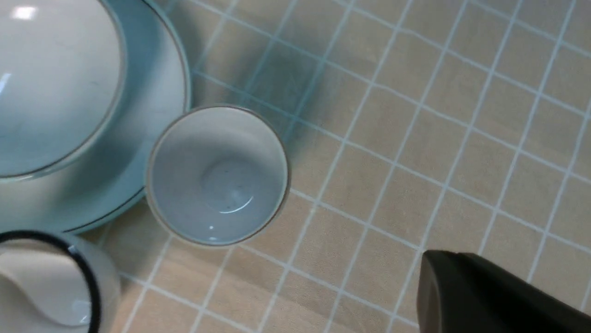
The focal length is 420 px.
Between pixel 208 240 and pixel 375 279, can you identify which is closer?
pixel 208 240

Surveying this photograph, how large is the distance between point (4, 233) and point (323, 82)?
211 mm

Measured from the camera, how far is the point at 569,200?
30.1cm

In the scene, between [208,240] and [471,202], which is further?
[471,202]

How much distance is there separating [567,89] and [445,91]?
9.4 centimetres

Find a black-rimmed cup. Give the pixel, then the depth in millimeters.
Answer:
(46,282), 233 millimeters

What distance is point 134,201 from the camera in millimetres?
263

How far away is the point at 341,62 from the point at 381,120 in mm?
52

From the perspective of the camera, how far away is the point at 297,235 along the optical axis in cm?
28.3

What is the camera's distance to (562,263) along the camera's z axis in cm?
29.3

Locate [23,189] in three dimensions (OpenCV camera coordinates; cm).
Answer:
(-17.4, 1.2, 26.7)

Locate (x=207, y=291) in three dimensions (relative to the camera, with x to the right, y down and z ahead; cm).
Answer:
(-5.9, 7.8, 27.3)

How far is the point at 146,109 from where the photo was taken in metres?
0.282

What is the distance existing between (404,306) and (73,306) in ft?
0.682

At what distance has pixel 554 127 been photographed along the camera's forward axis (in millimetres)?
309

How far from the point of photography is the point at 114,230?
0.900ft

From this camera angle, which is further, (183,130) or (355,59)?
(355,59)

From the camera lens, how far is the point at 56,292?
0.240 meters
